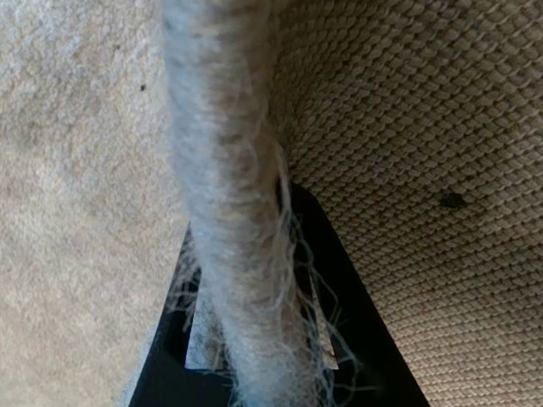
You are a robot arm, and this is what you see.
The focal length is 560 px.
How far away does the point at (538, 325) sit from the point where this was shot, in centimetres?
Roughly 21.1 centimetres.
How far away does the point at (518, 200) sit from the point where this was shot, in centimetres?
Roughly 18.3 centimetres.
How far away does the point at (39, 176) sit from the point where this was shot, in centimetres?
Roughly 25.5 centimetres.
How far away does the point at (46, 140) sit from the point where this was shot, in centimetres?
Roughly 23.8 centimetres.
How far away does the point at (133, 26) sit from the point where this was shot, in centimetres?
Roughly 19.5 centimetres.
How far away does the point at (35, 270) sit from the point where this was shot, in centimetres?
Roughly 30.5 centimetres.
